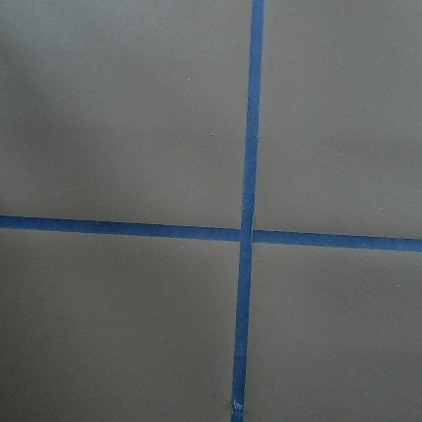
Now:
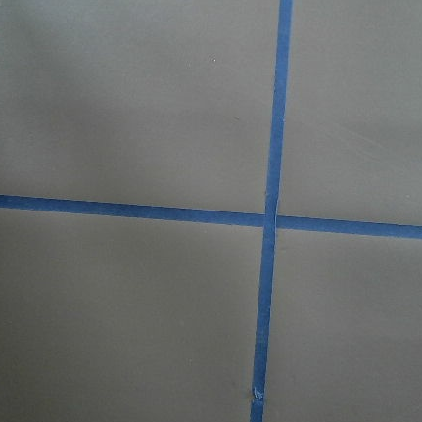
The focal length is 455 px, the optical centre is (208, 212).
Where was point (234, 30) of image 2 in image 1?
[207, 49]
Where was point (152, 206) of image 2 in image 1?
[130, 223]
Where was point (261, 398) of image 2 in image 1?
[241, 410]
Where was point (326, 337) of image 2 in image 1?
[303, 348]
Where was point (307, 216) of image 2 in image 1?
[283, 230]
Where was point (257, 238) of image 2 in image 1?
[234, 252]
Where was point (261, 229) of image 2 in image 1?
[238, 244]
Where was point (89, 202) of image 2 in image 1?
[69, 220]
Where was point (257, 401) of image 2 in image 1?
[237, 413]
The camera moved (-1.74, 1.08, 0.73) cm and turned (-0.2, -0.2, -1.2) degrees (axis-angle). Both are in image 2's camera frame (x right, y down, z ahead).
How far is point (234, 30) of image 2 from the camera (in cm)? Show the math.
Match in image 1: (207, 49)
Lens distortion: small
Corrected for the turn = (207, 49) rotated by (0.2, 0.2, 1.2) degrees = (212, 47)
Shift in x = 212 - 234 = -22 px
Pixels from centre = 212 - 208 = 4 px
Depth = (focal length · move right - pixels from centre · move ahead) / shift = (455 · (-1.74) - 4 · 0.73) / (-22) = (-791.7 - 2.92) / (-22) = -794.62 / (-22) = 36.1 cm
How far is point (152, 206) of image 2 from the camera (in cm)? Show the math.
Match in image 1: (130, 223)
Lens distortion: small
Corrected for the turn = (130, 223) rotated by (0.2, 0.2, 1.2) degrees = (131, 220)
Shift in x = 131 - 152 = -21 px
Pixels from centre = 131 - 208 = -77 px
Depth = (focal length · move right - pixels from centre · move ahead) / shift = (455 · (-1.74) - (-77) · 0.73) / (-21) = (-791.7 - (-56.21)) / (-21) = -735.49 / (-21) = 35.0 cm
